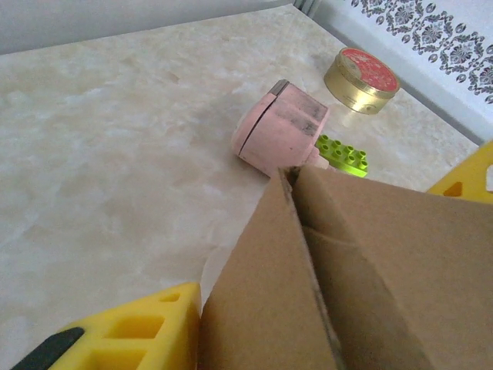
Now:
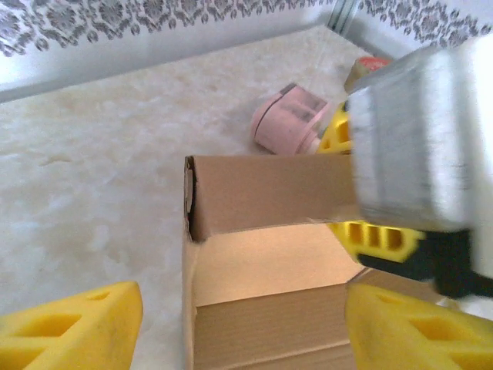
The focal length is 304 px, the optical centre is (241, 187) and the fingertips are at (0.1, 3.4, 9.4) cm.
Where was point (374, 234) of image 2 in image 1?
out of view
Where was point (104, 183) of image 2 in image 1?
[15, 238]
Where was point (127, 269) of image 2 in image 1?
out of view
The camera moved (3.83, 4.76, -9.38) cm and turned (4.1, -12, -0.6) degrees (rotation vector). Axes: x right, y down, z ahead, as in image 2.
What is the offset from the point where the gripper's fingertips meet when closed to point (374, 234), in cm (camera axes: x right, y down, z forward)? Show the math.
In image 1: out of view, so can't triangulate
Depth ~ 15.3 cm
Right of the camera = (x - centre x) * depth / focal length = (374 - 241) * 15.3 / 304 = 6.7 cm
Down from the camera = (y - centre y) * depth / focal length = (234 - 187) * 15.3 / 304 = 2.4 cm
From the fingertips = (right, down, depth) - fingertips = (6.7, 2.4, 15.3) - (0.1, 3.4, 9.4) = (6.6, -1.0, 5.9) cm
Between the fingers? no
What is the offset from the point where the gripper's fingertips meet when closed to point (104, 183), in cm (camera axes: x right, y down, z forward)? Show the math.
In image 1: (15, 238)
Lens distortion: small
Without the rotation = (15, 238) rotated by (-4.1, 12, 0.6) degrees = (99, 251)
Disparity in y = 251 - 183 = 68 px
Pixels from centre = 251 - 187 = 64 px
Depth = (focal length * move down - pixels from centre * move ahead) / disparity = (304 * 4.76 - 64 * (-9.38)) / 68 = (1447.04 - (-600.32)) / 68 = 2047.36 / 68 = 30.1 cm
Right of the camera = (x - centre x) * depth / focal length = (104 - 241) * 30.1 / 304 = -13.6 cm
Down from the camera = (y - centre y) * depth / focal length = (183 - 187) * 30.1 / 304 = -0.4 cm
From the fingertips = (right, down, depth) - fingertips = (-13.6, -0.4, 30.1) - (0.1, 3.4, 9.4) = (-13.7, -3.8, 20.7) cm
Between the fingers? no
